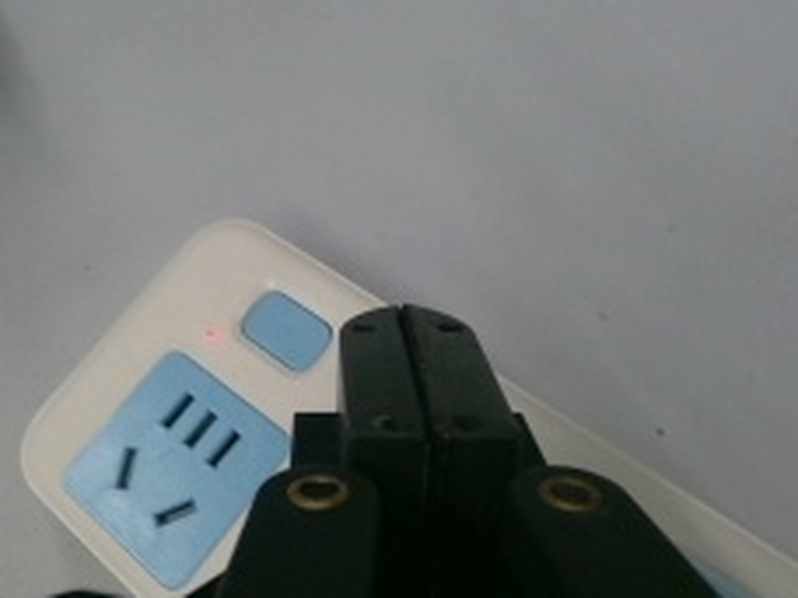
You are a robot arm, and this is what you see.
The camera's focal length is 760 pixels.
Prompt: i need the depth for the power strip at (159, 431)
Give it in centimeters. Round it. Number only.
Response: 15

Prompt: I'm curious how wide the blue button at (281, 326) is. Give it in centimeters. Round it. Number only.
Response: 1

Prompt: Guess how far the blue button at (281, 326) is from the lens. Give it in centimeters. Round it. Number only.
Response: 15

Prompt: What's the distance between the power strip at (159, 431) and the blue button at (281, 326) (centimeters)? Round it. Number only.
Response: 3

